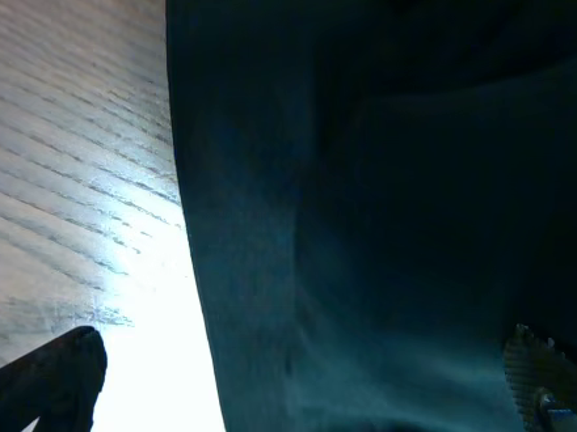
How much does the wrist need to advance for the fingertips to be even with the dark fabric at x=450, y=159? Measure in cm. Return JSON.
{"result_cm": 5.3}
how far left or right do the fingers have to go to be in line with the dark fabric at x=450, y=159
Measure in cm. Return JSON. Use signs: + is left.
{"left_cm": -4.6}
